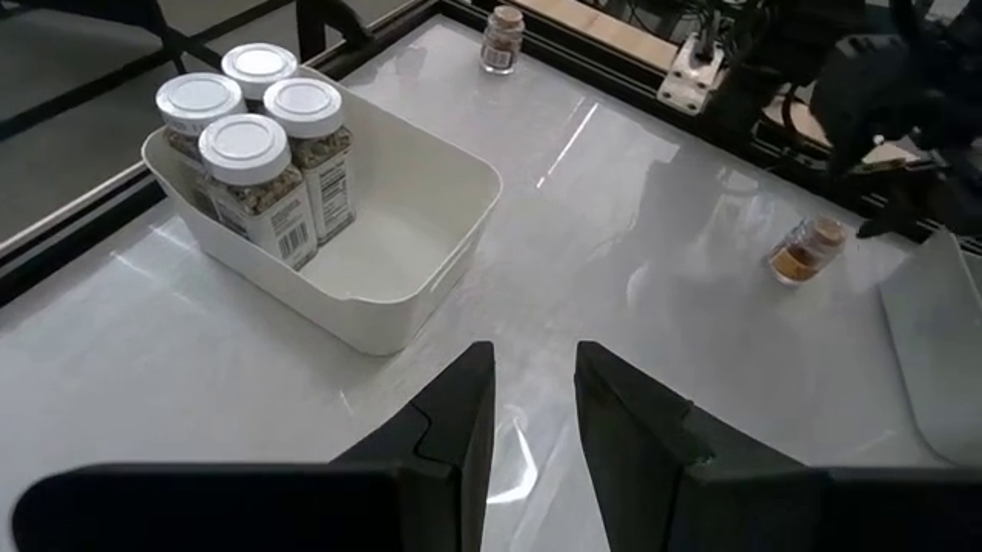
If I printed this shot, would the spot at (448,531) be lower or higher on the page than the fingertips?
lower

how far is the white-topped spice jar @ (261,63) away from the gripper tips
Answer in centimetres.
28.7

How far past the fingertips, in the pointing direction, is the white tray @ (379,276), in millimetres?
240

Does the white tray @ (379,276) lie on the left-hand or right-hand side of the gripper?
left

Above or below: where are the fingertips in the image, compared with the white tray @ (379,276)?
below

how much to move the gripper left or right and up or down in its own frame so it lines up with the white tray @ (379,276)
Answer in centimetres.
left: 9.3, then down: 6.4

